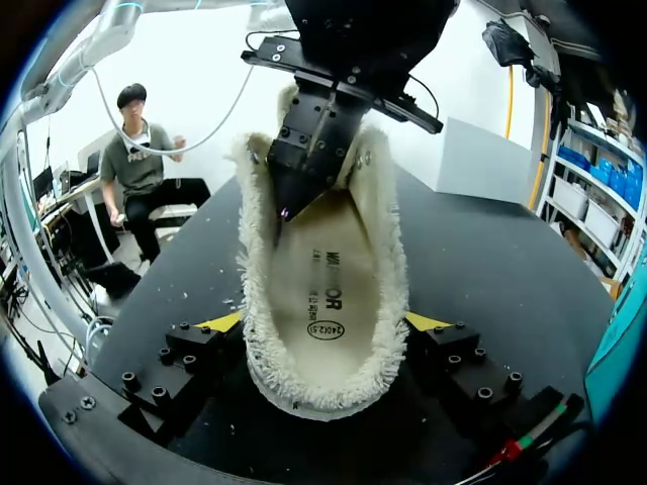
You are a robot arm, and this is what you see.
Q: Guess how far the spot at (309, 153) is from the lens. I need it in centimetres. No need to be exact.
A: about 12 centimetres
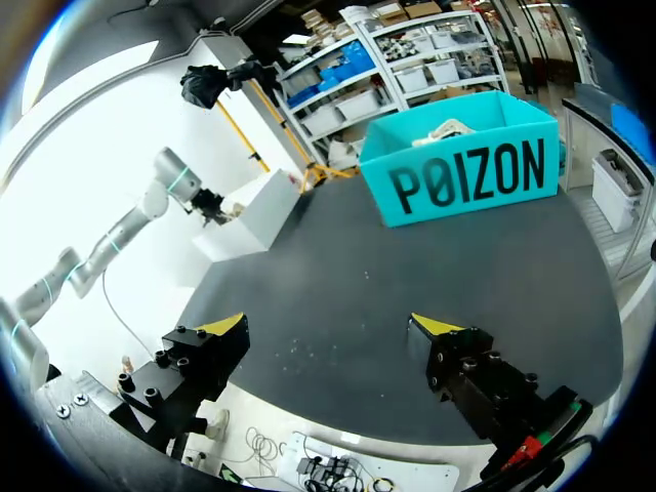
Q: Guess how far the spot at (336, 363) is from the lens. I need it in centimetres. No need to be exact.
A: about 29 centimetres
